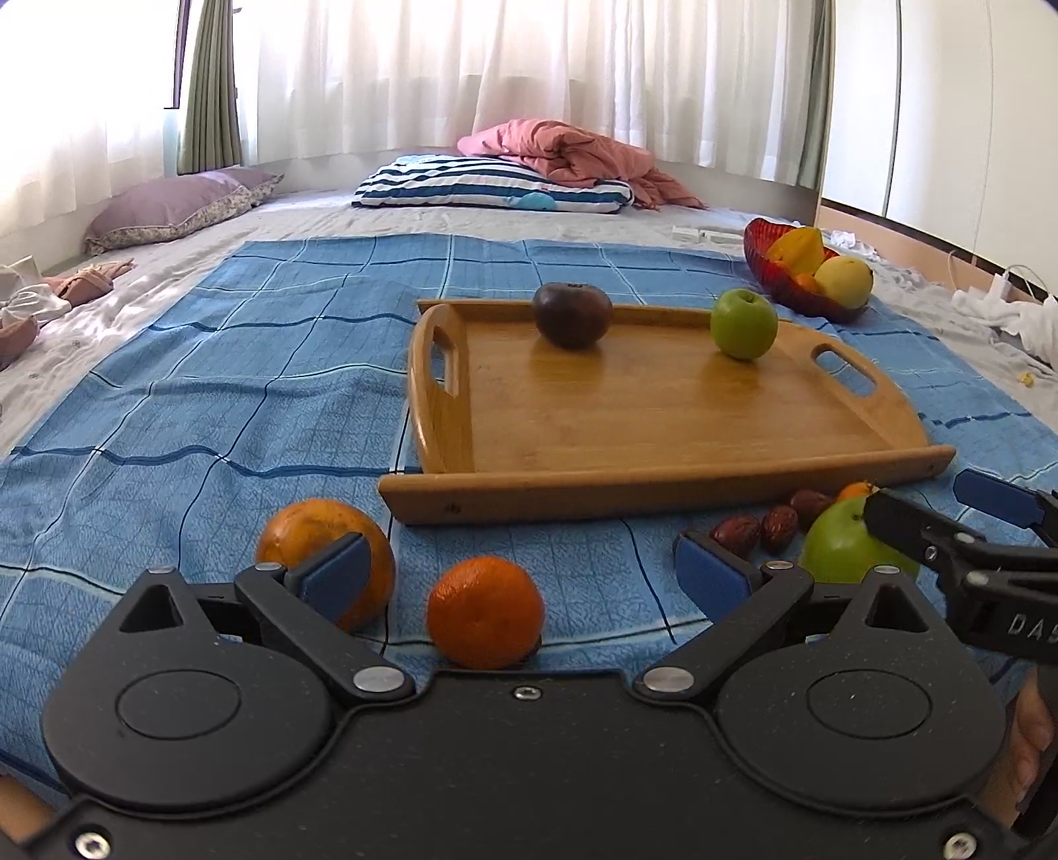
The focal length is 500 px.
Which way, left or right, is the wrong direction to pan the camera to centre the larger orange near 309,525? Return JSON.

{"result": "right"}

Moving the dark purple fruit near 572,315 only sideways to close the gap with the green apple near 744,323, does it go left or right? Return JSON.

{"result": "right"}

Is the green apple near 744,323 less or more of a hazard to an arm working on the left side of the view than to one on the right? Return JSON.

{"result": "less"}

If the only one of the dark purple fruit near 572,315 and the small orange near 485,612 left unmoved is the one nearest the lens, is the dark purple fruit near 572,315 left unmoved? Return JSON.

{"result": "no"}

If the larger orange near 309,525 and the small orange near 485,612 were packed in a box in reverse order from how the photo shows them, which side would the larger orange near 309,525 be on, left or right? Return JSON.

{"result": "right"}

